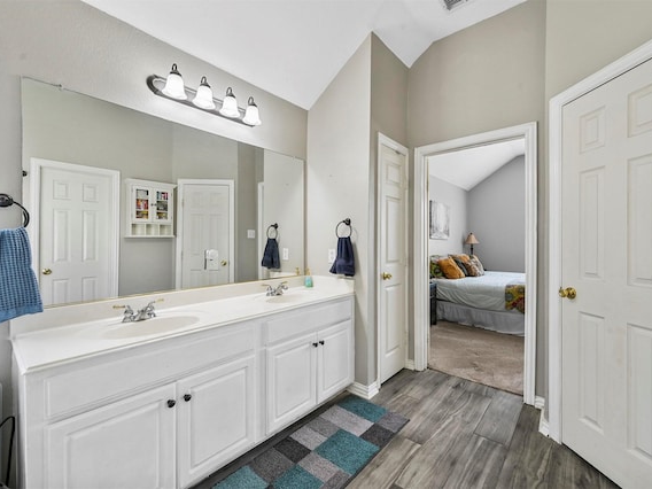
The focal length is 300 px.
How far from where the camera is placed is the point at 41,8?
147 centimetres

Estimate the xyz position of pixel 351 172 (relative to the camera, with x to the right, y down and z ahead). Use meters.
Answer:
(0.21, -0.57, 2.42)

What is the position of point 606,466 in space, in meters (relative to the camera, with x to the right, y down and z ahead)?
(1.47, 1.16, 1.52)

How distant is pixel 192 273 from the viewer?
2.01m

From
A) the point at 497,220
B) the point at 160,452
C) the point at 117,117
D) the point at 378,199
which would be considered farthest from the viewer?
the point at 497,220

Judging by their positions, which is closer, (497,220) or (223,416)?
(223,416)

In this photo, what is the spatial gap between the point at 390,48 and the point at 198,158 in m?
1.86

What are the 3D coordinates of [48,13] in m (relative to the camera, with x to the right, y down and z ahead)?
(-1.31, -1.10, 1.49)

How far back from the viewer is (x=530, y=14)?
2.19 metres

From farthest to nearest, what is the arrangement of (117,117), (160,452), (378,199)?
1. (378,199)
2. (117,117)
3. (160,452)

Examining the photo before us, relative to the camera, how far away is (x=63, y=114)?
155cm

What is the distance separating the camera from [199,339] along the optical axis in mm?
1473

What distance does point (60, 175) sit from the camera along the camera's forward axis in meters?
1.54

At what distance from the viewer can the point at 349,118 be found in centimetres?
244

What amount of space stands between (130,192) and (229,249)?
2.26 feet

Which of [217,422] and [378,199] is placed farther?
[378,199]

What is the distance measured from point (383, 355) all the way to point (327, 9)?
2.66 metres

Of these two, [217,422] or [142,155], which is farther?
[142,155]

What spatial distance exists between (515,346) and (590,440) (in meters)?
1.96

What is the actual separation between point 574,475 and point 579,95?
6.78 feet

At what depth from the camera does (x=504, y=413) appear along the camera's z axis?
2126mm

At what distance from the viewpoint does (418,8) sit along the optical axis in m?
2.33

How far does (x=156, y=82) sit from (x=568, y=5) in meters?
2.45
